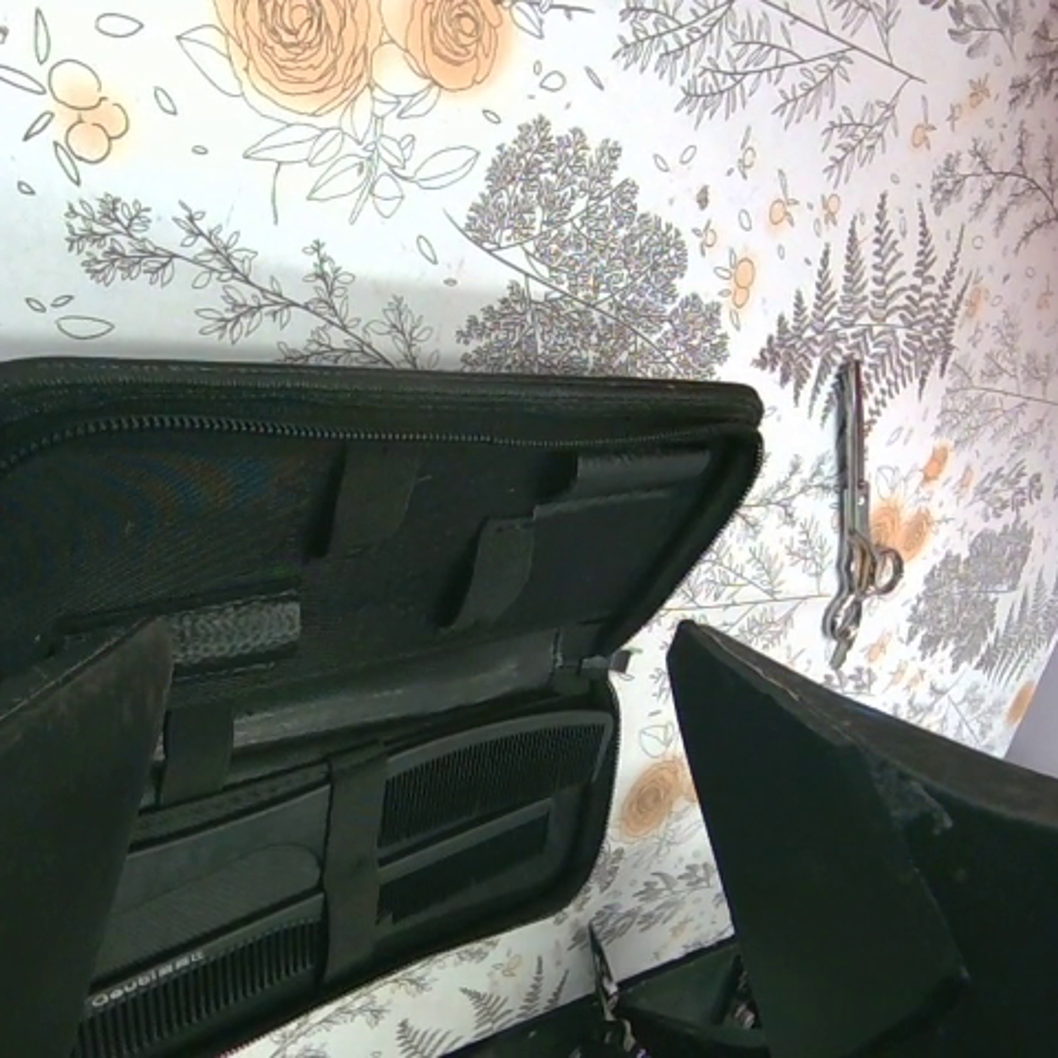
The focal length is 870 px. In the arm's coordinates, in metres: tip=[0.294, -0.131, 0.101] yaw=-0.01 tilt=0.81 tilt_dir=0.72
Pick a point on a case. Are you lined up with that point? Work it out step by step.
Case: at (404, 571)
Where the gripper would land, going straight down: (272, 549)
Offset right in the picture ≈ 0.038 m
Offset up in the picture ≈ -0.018 m
Picture right, in the arm's axes = (cos(yaw), sin(yaw)) = (cos(-0.01), sin(-0.01)) = (1.000, -0.010)
Picture up, in the arm's axes = (-sin(yaw), cos(yaw)) = (0.010, 1.000)
Move = offset right × picture right + offset up × picture up = 0.038 × (1.000, -0.010) + (-0.018) × (0.010, 1.000) = (0.038, -0.018) m
Goal = tip + move = (0.294, -0.131) + (0.038, -0.018) = (0.332, -0.149) m
Distance to move = √(0.038² + (-0.018)²) = 0.042 m
Lined up (within 0.02 m)? 0.042 ≥ 0.02, so no
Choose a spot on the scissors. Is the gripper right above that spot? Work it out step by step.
Scissors: at (869, 567)
Where the gripper would land, going straight down: (272, 549)
Offset right in the picture ≈ 0.328 m
Offset up in the picture ≈ -0.095 m
Picture right, in the arm's axes = (cos(yaw), sin(yaw)) = (cos(-0.01), sin(-0.01)) = (1.000, -0.010)
Picture up, in the arm's axes = (-sin(yaw), cos(yaw)) = (0.010, 1.000)
Move = offset right × picture right + offset up × picture up = 0.328 × (1.000, -0.010) + (-0.095) × (0.010, 1.000) = (0.327, -0.098) m
Goal = tip + move = (0.294, -0.131) + (0.327, -0.098) = (0.621, -0.229) m
Distance to move = √(0.327² + (-0.098)²) = 0.341 m
Lined up (within 0.02 m)? 0.341 ≥ 0.02, so no
